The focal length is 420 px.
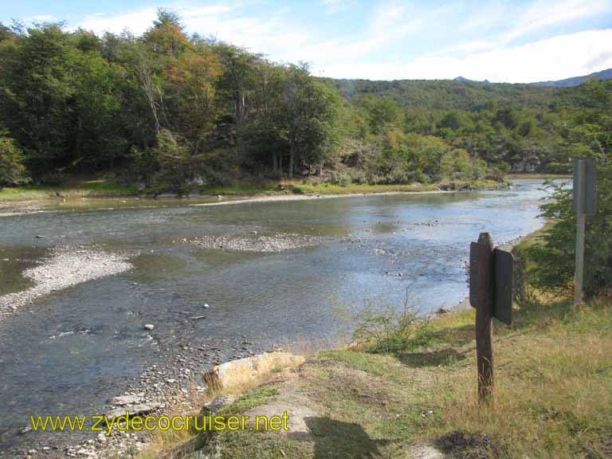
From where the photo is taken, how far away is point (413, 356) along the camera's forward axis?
715 centimetres

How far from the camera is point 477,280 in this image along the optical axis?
4.38 metres

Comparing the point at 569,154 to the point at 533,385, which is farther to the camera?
the point at 569,154

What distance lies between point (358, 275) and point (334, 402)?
12.2 m

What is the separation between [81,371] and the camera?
29.6ft

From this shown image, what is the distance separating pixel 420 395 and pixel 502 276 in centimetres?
202

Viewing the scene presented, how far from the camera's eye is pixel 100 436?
677cm

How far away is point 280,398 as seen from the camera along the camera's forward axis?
5211mm

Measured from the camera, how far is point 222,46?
63.2 m

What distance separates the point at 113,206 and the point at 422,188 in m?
42.1

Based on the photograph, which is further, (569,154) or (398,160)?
(398,160)

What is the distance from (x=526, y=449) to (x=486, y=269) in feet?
5.39

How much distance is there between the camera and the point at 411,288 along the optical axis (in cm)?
1548

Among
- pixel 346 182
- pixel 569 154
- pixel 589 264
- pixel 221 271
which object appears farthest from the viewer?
pixel 346 182

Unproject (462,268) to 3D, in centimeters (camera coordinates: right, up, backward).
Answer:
(687, -173, -1828)

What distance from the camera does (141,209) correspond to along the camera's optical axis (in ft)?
131

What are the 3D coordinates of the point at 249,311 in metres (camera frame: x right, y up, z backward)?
(-1.75, -2.55, -13.02)

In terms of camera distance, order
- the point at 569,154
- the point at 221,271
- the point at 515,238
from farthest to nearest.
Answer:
the point at 515,238 → the point at 221,271 → the point at 569,154

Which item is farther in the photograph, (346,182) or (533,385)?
(346,182)

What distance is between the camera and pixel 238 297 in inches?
566

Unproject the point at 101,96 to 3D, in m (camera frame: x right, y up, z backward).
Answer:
(-28.74, 18.77, -58.62)

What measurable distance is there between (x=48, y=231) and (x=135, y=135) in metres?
37.1

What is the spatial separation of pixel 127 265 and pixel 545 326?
16.5 m
